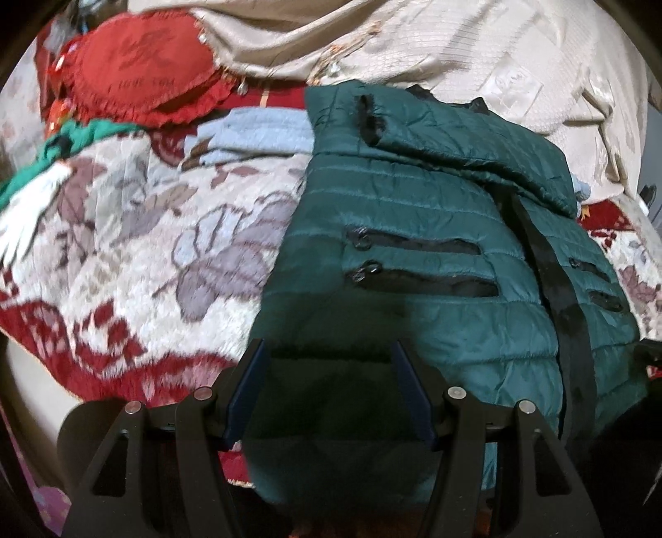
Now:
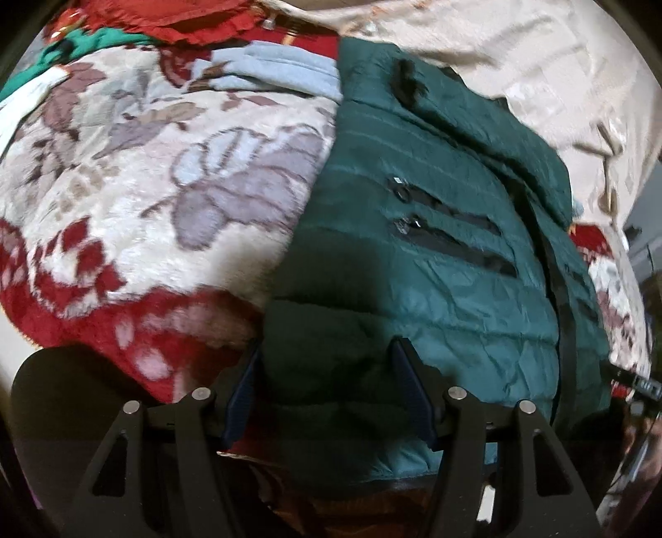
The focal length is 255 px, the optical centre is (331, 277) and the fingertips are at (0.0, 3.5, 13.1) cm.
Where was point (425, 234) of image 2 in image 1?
[384, 277]
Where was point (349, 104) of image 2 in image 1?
[316, 158]
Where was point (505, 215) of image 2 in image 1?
[486, 229]
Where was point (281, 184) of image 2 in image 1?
[253, 258]
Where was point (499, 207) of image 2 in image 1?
[478, 222]
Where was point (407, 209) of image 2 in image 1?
[365, 256]
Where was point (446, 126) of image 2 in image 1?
[413, 152]
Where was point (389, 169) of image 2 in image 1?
[347, 220]
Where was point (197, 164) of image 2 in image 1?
[191, 247]
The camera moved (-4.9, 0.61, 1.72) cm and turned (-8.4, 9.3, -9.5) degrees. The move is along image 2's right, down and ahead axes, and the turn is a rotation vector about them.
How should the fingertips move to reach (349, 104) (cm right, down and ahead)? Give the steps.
Same point in image 1: (316, 158)
Lens distortion: large, but it mostly cancels out here
With the camera's turn undone = (316, 158) rotated by (8.4, -9.3, 9.5) degrees = (296, 102)
Shift in x = 296 − 349 = -53 px
Pixels from centre = 296 − 331 = -35 px
Depth = (focal length × move right − pixels from centre × move ahead) ÷ shift = (255 × (-4.9) − (-35) × 1.72) ÷ (-53) = (-1249.5 − (-60.2)) ÷ (-53) = -1189.3 ÷ (-53) = 22.4 cm
Right of the camera ≈ 1.9 cm
Down from the camera ≈ -18.3 cm
Offset = (right, down, depth) − fingertips = (1.9, -18.3, 22.4) − (0.0, 3.5, 13.1) = (1.9, -21.8, 9.3) cm
Between the fingers? no
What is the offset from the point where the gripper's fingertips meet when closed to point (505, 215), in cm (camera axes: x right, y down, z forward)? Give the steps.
Same point in image 1: (486, 229)
Lens distortion: too large to triangulate
Depth by eye ≈ 19.5 cm
Right of the camera ≈ 16.5 cm
Down from the camera ≈ -5.8 cm
Offset = (right, down, depth) − fingertips = (16.5, -5.8, 19.5) − (0.0, 3.5, 13.1) = (16.5, -9.3, 6.4) cm
Between the fingers? no
